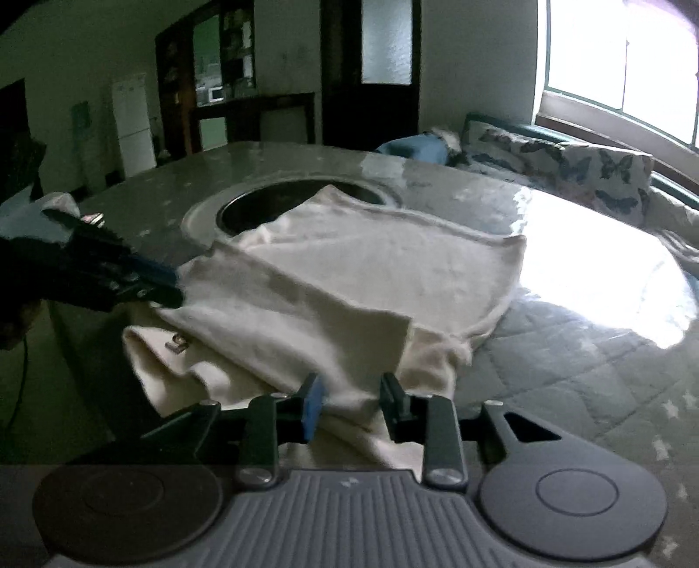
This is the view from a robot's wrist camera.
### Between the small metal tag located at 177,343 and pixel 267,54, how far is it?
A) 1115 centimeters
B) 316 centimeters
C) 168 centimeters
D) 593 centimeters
B

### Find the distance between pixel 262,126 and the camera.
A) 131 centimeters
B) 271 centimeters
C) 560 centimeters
B

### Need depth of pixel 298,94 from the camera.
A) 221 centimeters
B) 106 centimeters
A

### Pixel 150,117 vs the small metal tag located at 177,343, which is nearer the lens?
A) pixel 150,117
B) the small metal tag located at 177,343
B

